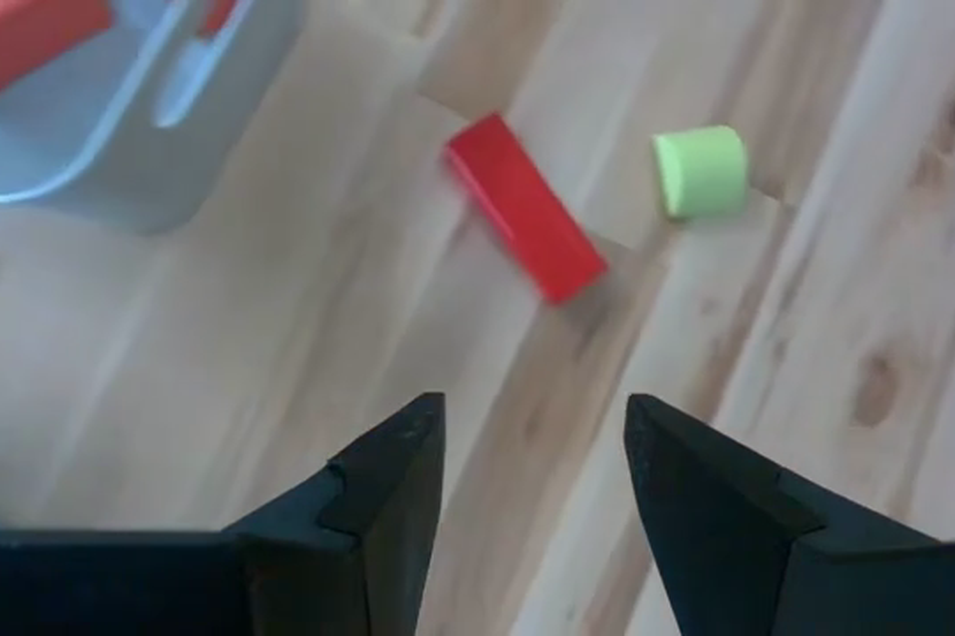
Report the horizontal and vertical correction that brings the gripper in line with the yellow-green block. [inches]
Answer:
right by 2.9, up by 1.6
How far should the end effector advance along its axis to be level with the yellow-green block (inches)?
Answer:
5.4
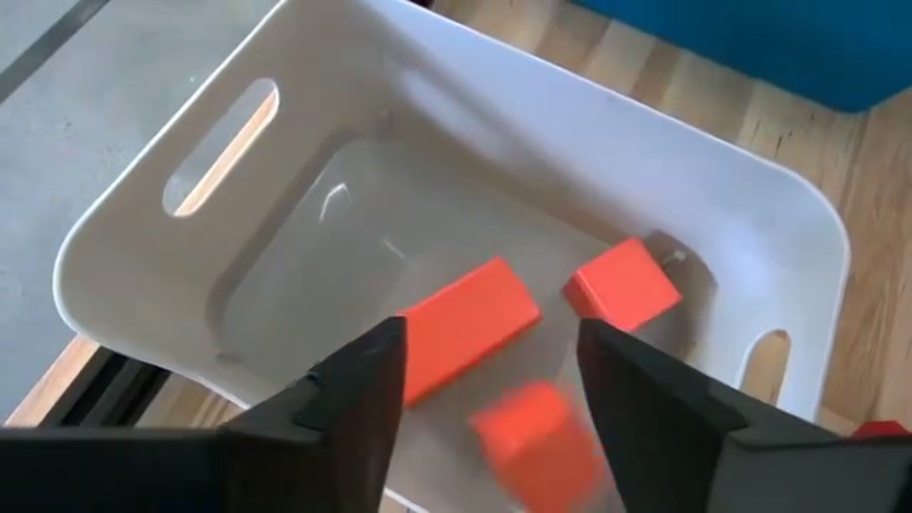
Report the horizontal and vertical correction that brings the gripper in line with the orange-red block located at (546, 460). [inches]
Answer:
right by 0.8, down by 2.4
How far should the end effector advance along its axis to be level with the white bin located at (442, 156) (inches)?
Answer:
4.8
